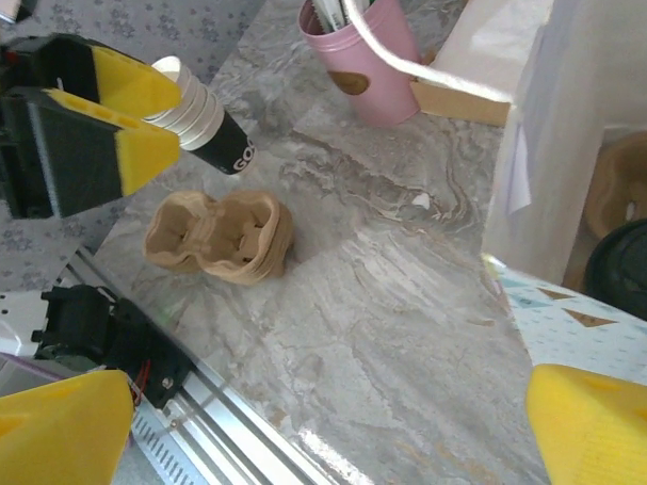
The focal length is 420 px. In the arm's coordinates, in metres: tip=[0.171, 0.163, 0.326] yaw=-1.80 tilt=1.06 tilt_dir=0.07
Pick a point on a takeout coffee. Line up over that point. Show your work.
Takeout coffee: at (634, 283)
Where the gripper would land: (512, 448)
Error right in the image: about 0.095 m
Error up in the image: about 0.068 m
Image right, in the arm's axes = (cos(yaw), sin(yaw)) = (cos(-1.80), sin(-1.80)) = (-0.227, -0.974)
Image up, in the arm's axes = (-sin(yaw), cos(yaw)) = (0.974, -0.227)
Move = error right * image right + error up * image up = 0.095 * (-0.227, -0.974) + 0.068 * (0.974, -0.227) = (0.045, -0.108) m
New position = tip + move = (0.171, 0.163) + (0.045, -0.108) = (0.216, 0.055) m
Distance to move = sqrt(0.045^2 + (-0.108)^2) = 0.117 m
Lined up before the move (within 0.02 m)? 0.117 >= 0.02, so no
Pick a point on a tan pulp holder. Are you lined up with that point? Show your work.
Tan pulp holder: at (626, 181)
Where the gripper would land: (512, 448)
Error right in the image: about 0.140 m
Error up in the image: about 0.193 m
Image right, in the arm's axes = (cos(yaw), sin(yaw)) = (cos(-1.80), sin(-1.80)) = (-0.227, -0.974)
Image up, in the arm's axes = (-sin(yaw), cos(yaw)) = (0.974, -0.227)
Move = error right * image right + error up * image up = 0.140 * (-0.227, -0.974) + 0.193 * (0.974, -0.227) = (0.156, -0.180) m
New position = tip + move = (0.171, 0.163) + (0.156, -0.180) = (0.327, -0.017) m
Distance to move = sqrt(0.156^2 + (-0.180)^2) = 0.238 m
Lined up (within 0.02 m)? 0.238 >= 0.02, so no
